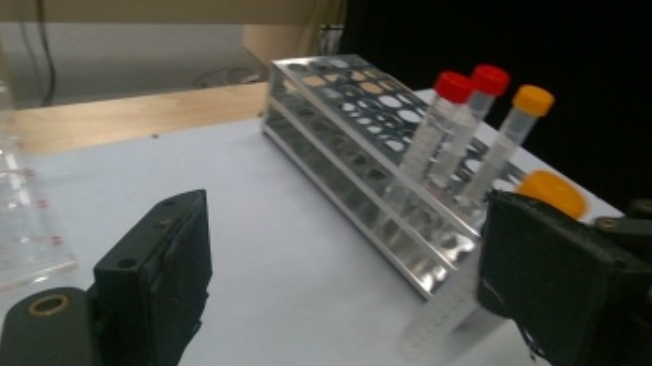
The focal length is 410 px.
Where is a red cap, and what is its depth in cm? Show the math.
Location: (451, 85)
Opposite edges: (437, 79), (469, 94)
Apparent size = sqrt((469 - 437)^2 + (94 - 79)^2) = 35 px
Actual size: about 2.0 cm
Distance = focal length * actual size / apparent size = 410 * 2.0 / 35 = 23.4 cm
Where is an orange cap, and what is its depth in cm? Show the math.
Location: (543, 186)
Opposite edges: (525, 178), (585, 205)
Apparent size = sqrt((585 - 525)^2 + (205 - 178)^2) = 66 px
Actual size: about 2.2 cm
Distance = focal length * actual size / apparent size = 410 * 2.2 / 66 = 13.7 cm
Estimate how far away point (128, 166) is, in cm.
32.0
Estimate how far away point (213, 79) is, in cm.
190.0
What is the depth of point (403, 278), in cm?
29.7
